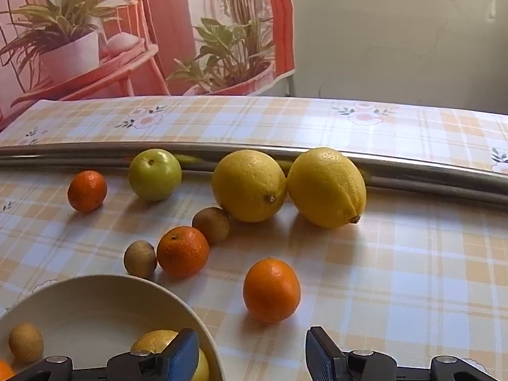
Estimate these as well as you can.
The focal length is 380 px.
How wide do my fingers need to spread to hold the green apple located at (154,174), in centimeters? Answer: Approx. 4.7 centimeters.
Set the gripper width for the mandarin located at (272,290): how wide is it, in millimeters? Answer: Approx. 36 millimeters.
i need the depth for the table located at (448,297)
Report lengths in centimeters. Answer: Approx. 23.6 centimeters.
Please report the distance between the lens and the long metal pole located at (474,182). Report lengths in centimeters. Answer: Approx. 27.7 centimeters.
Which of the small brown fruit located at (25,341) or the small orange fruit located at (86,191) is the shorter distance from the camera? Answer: The small brown fruit.
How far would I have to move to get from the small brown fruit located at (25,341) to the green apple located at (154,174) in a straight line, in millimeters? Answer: Approx. 173 millimeters.
